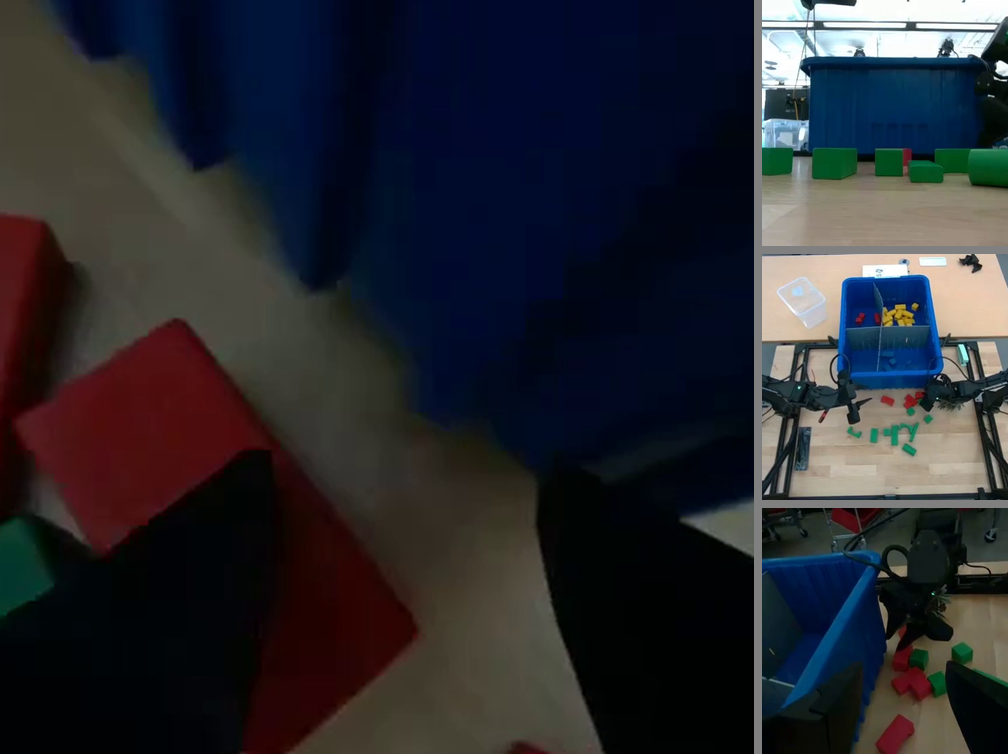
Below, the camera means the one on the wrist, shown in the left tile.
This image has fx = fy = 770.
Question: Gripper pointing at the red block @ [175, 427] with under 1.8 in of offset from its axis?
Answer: yes

